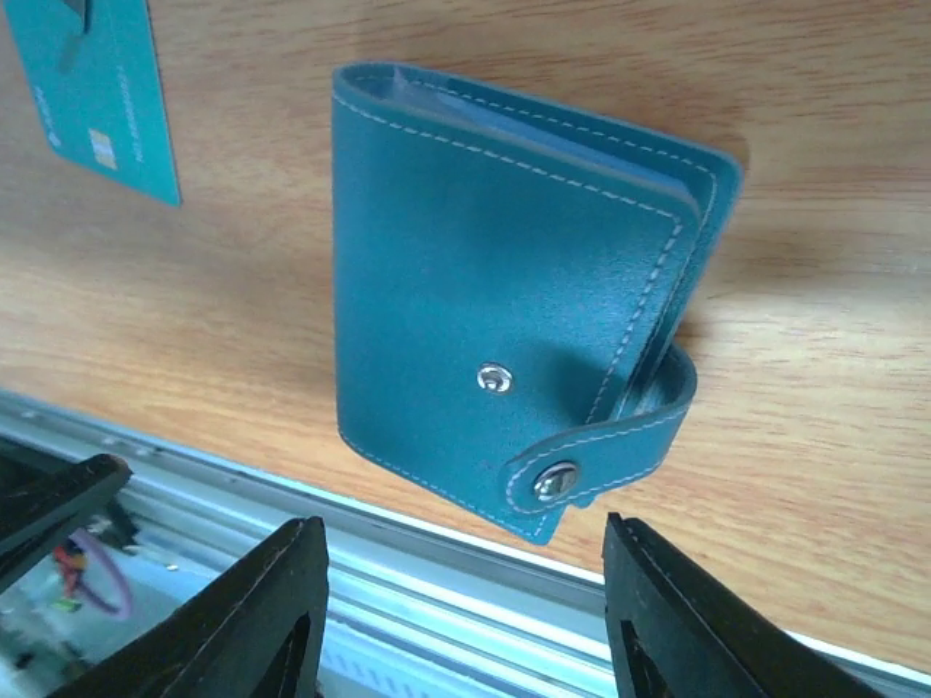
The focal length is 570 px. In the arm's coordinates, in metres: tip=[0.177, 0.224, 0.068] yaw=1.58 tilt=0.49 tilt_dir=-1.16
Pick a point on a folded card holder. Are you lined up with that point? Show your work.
Folded card holder: pixel (480, 291)
Where the gripper would land: (504, 478)
Offset right in the picture ≈ -0.016 m
Offset up in the picture ≈ 0.024 m
Picture right, in the arm's axes = (cos(yaw), sin(yaw)) = (cos(1.58), sin(1.58)) = (-0.009, 1.000)
Picture up, in the arm's axes = (-sin(yaw), cos(yaw)) = (-1.000, -0.009)
Move = offset right * picture right + offset up * picture up = -0.016 * (-0.009, 1.000) + 0.024 * (-1.000, -0.009) = (-0.024, -0.016) m
Goal = tip + move = (0.177, 0.224) + (-0.024, -0.016) = (0.153, 0.208) m
Distance to move = sqrt((-0.024)^2 + (-0.016)^2) = 0.029 m
Lined up (within 0.02 m)? 0.029 >= 0.02, so no
